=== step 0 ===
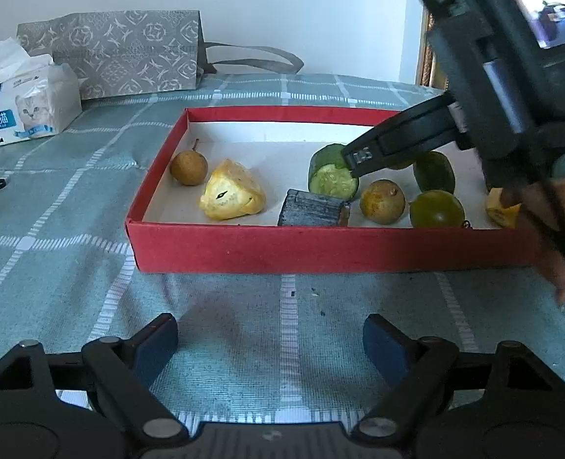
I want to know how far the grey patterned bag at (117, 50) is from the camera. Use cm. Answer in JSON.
{"result_cm": 43.3}
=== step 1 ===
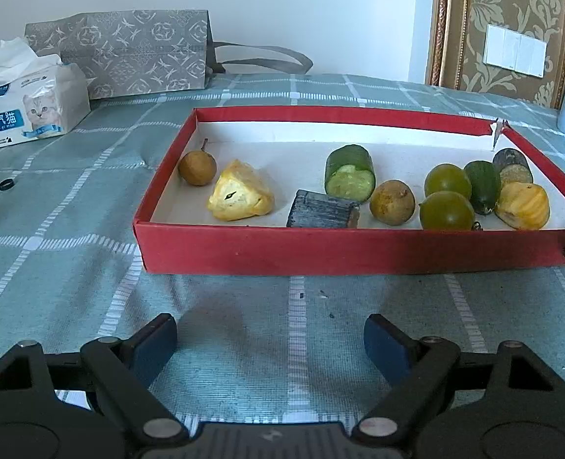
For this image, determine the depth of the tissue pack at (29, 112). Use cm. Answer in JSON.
{"result_cm": 33.6}
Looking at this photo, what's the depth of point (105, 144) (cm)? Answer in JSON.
{"result_cm": 34.0}
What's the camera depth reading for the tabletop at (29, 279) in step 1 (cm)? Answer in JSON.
{"result_cm": 18.1}
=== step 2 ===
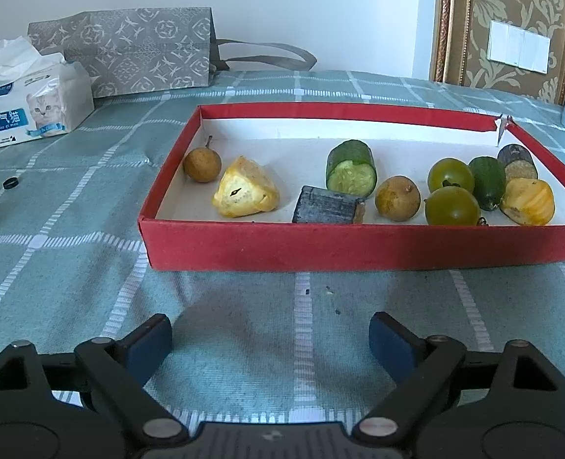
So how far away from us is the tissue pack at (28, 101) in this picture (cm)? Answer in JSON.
{"result_cm": 33.1}
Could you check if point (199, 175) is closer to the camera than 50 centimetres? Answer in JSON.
{"result": true}
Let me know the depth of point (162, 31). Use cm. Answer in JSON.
{"result_cm": 43.3}
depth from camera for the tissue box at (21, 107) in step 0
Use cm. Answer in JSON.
{"result_cm": 32.7}
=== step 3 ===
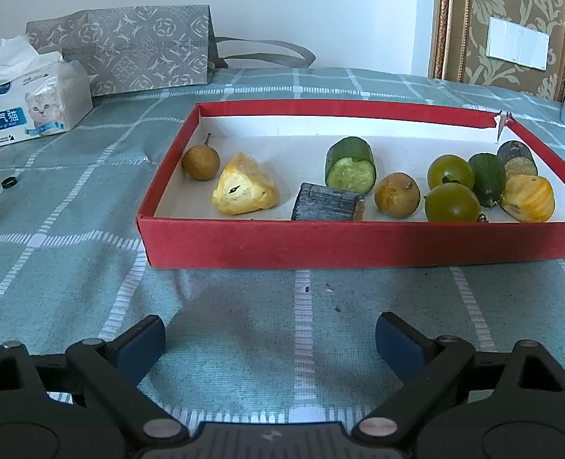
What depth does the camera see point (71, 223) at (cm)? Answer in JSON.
{"result_cm": 22.4}
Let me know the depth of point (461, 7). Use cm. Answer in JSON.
{"result_cm": 57.2}
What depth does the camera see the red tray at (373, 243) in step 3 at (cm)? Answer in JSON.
{"result_cm": 17.8}
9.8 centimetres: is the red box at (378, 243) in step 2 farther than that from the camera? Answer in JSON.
{"result": true}
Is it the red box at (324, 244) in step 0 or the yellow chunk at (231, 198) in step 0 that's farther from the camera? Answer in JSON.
{"result": "yellow chunk"}
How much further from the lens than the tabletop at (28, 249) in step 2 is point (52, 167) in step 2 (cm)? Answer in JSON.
{"result_cm": 9.9}
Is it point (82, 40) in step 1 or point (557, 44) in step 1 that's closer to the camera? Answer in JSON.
{"result": "point (82, 40) in step 1"}
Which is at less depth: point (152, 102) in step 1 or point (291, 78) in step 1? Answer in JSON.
{"result": "point (152, 102) in step 1"}
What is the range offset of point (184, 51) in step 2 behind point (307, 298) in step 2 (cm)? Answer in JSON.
{"result_cm": 27.5}
